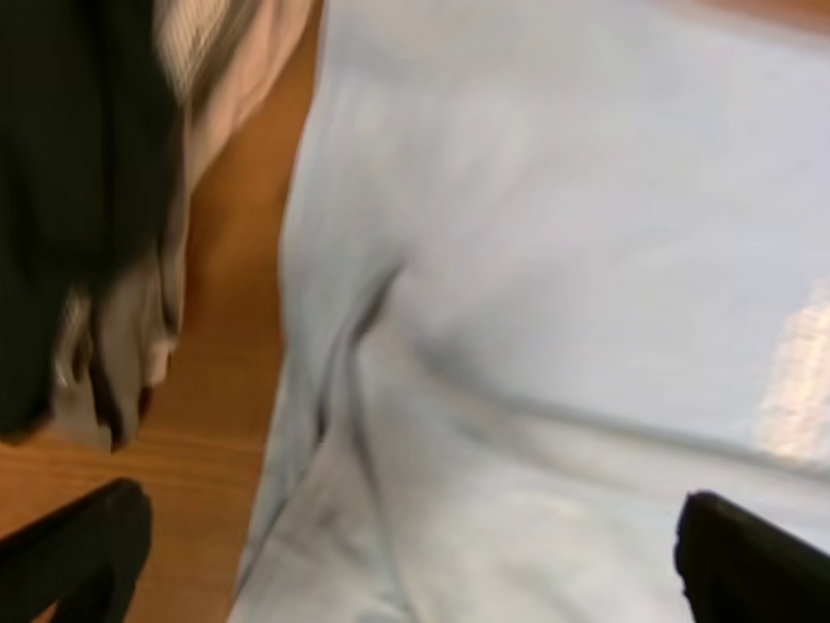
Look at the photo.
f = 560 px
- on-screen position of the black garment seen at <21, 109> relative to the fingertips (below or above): Above.
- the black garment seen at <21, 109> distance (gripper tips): 0.134 meters.
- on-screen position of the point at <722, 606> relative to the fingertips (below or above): Below.
